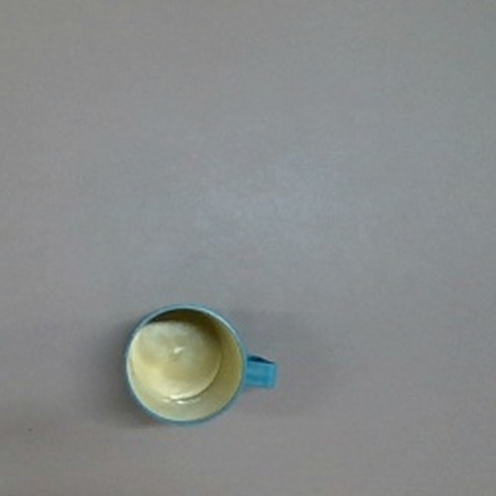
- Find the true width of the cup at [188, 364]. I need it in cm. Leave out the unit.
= 9.3
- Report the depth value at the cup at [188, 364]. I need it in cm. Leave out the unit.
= 60.9
